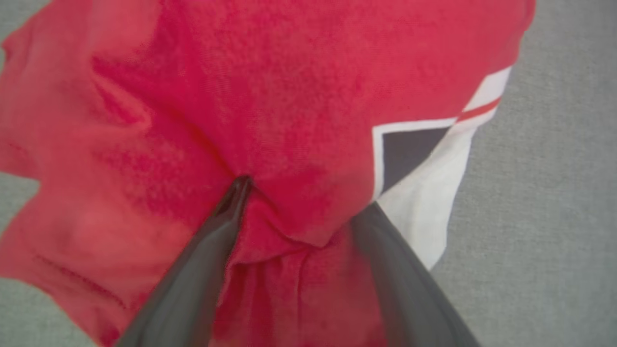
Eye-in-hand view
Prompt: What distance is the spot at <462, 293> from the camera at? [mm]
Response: 112

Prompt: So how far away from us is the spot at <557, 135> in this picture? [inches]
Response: 4.6

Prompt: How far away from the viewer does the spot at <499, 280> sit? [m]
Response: 0.114

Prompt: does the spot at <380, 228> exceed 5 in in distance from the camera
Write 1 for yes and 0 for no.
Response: 0

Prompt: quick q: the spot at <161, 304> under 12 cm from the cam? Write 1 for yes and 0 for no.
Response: 1

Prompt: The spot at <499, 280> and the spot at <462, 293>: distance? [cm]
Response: 2.1

